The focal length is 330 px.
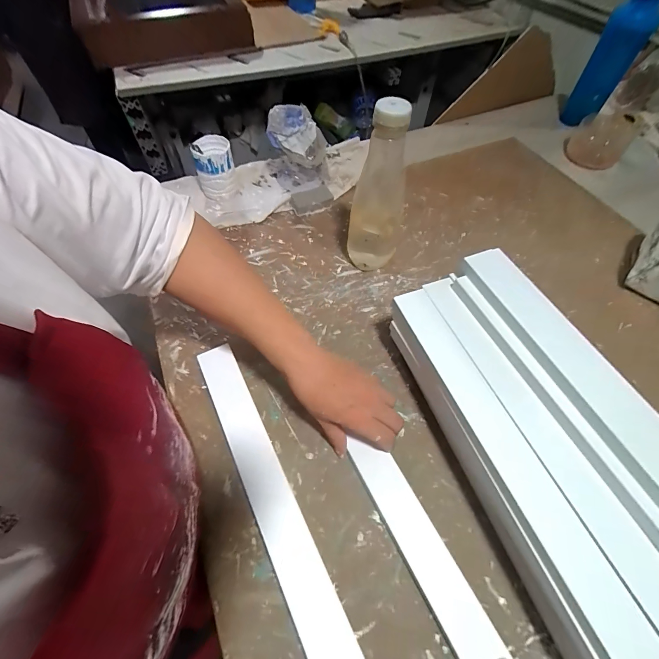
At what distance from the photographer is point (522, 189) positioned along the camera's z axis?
62.5 centimetres

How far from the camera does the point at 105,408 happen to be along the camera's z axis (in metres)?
0.19

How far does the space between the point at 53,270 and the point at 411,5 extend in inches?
63.57

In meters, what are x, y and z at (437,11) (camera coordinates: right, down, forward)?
(0.413, -1.218, 1.268)

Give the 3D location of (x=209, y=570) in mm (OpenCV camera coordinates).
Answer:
(-116, 232, 318)

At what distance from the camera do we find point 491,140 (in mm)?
724

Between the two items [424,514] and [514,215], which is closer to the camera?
[424,514]

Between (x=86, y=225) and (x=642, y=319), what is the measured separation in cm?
68.2

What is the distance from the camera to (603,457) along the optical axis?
0.29 m

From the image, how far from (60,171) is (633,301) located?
703mm

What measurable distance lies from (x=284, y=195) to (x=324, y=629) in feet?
2.02

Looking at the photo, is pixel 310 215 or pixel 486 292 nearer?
pixel 486 292

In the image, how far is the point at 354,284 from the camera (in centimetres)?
51.5

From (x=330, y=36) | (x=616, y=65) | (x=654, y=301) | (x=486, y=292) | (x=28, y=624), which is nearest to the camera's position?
(x=28, y=624)

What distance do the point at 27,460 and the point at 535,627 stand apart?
1.376 feet

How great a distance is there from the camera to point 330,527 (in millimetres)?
339

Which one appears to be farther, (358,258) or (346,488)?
(358,258)

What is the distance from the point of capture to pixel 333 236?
0.57 m

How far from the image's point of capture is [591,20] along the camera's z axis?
1.15 metres

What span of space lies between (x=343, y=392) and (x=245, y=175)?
527mm

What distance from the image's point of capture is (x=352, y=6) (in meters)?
1.46

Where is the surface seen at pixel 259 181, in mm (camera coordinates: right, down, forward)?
(-139, -294, 655)

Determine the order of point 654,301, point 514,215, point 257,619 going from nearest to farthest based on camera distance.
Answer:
point 257,619
point 654,301
point 514,215
